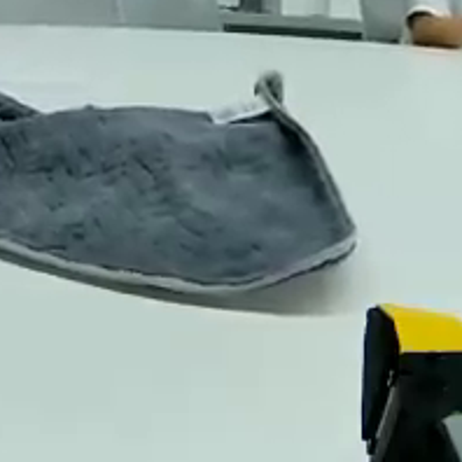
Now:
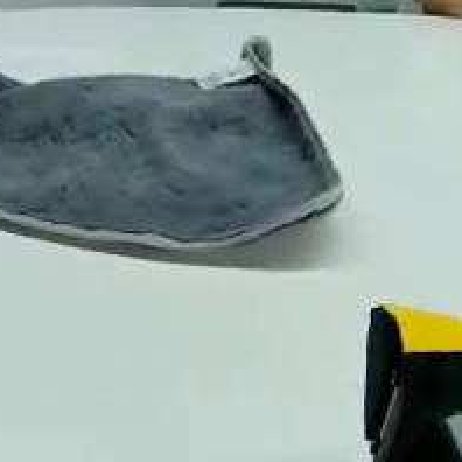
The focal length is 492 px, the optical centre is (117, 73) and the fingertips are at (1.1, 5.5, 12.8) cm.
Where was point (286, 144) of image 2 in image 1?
[299, 185]
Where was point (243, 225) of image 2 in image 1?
[260, 270]
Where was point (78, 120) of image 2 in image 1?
[93, 152]
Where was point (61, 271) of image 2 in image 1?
[74, 308]
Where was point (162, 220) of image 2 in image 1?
[177, 261]
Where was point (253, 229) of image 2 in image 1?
[269, 275]
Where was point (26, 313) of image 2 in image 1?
[33, 343]
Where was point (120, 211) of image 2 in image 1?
[135, 249]
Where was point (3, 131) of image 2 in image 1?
[18, 161]
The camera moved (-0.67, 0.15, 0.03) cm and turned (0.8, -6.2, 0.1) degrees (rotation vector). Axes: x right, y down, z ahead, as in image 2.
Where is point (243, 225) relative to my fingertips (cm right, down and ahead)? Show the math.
Match in image 1: (260, 270)
Lens distortion: too large to triangulate
Estimated depth ≈ 20.9 cm
Right of the camera ≈ 5.7 cm
Down from the camera ≈ 6.8 cm
From the fingertips = (right, down, depth) − fingertips = (5.7, 6.8, 20.9) − (1.1, 5.5, 12.8) = (4.6, 1.3, 8.1) cm
Between the fingers? no
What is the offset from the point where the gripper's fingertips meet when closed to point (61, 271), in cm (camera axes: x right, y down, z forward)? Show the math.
Match in image 1: (74, 308)
Lens distortion: too large to triangulate
Estimated depth ≈ 19.1 cm
Right of the camera ≈ -2.3 cm
Down from the camera ≈ 8.2 cm
From the fingertips = (right, down, depth) − fingertips = (-2.3, 8.2, 19.1) − (1.1, 5.5, 12.8) = (-3.4, 2.7, 6.3) cm
Between the fingers? no
